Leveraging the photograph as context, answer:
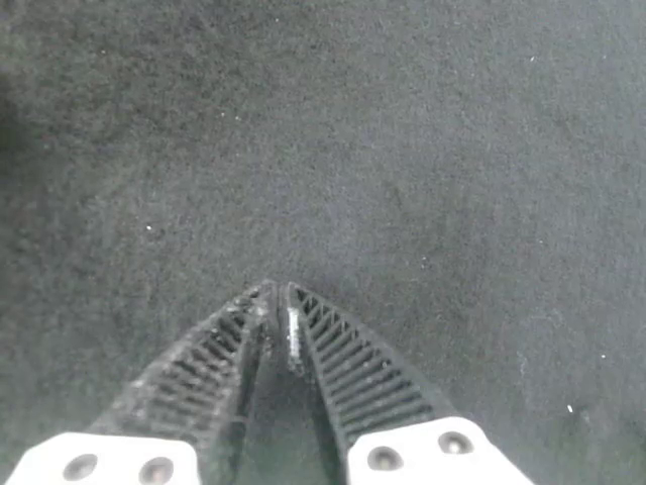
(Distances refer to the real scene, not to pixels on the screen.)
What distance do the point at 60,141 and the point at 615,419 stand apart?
0.797 ft

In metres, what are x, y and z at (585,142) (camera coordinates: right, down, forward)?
(0.127, -0.044, 0.219)

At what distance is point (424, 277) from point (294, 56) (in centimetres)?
9.9

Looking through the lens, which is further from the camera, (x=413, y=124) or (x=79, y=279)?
(x=413, y=124)

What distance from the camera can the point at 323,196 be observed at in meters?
0.171

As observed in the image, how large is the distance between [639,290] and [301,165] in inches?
6.73

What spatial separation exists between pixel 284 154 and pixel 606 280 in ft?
0.515

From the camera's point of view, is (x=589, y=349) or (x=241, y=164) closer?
(x=241, y=164)

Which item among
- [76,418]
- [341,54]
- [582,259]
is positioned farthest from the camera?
[582,259]

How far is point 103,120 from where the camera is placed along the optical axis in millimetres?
150

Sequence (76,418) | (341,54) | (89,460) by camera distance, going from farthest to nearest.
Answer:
(341,54), (76,418), (89,460)

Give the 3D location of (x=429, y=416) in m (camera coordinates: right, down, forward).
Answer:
(0.021, 0.035, 0.088)

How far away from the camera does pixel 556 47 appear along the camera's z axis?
223 millimetres

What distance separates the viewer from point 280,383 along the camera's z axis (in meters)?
0.143

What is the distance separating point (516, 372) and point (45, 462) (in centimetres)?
16.9

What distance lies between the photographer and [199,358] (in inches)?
3.99

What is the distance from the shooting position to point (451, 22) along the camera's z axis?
204 millimetres

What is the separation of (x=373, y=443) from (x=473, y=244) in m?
0.128

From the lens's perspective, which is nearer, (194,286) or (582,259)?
(194,286)

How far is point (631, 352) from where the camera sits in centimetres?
20.7

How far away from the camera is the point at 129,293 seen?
144 mm

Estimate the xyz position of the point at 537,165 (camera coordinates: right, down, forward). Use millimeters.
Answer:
(99, -32, 207)

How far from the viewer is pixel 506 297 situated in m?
0.190
